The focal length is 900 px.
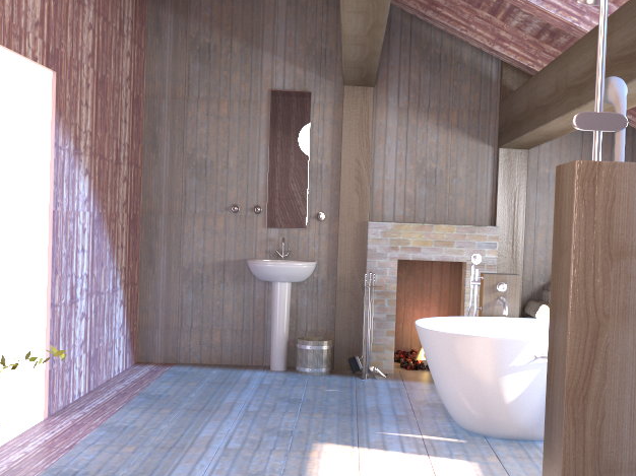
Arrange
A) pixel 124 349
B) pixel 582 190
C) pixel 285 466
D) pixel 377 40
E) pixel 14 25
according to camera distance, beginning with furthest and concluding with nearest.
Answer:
pixel 124 349, pixel 377 40, pixel 14 25, pixel 285 466, pixel 582 190

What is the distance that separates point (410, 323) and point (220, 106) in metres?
2.92

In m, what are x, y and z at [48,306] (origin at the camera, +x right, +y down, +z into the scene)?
(-1.67, 0.43, 5.74)

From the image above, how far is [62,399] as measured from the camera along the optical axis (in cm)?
602

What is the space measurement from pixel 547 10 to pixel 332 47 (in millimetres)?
2635

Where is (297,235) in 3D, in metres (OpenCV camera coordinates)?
(-0.18, -0.02, 7.91)

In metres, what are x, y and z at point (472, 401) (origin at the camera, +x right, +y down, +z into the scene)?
(0.93, 0.98, 5.33)

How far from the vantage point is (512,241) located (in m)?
7.75

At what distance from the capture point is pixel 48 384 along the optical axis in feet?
18.9

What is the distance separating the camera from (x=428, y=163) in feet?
25.8

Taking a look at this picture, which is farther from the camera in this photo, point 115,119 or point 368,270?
point 368,270

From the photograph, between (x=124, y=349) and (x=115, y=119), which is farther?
(x=124, y=349)

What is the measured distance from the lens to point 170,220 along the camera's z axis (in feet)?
26.1

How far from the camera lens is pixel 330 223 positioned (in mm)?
7893

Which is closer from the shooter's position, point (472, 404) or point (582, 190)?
point (582, 190)

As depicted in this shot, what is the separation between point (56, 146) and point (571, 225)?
409 cm

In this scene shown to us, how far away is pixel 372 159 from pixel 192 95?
1649mm

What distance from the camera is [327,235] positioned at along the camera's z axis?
7.90 m

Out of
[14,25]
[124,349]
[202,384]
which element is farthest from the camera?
[124,349]

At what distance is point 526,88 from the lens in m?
6.58

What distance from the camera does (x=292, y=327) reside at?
792 centimetres

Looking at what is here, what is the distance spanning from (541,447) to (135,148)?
425 centimetres

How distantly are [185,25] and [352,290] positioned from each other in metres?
2.70
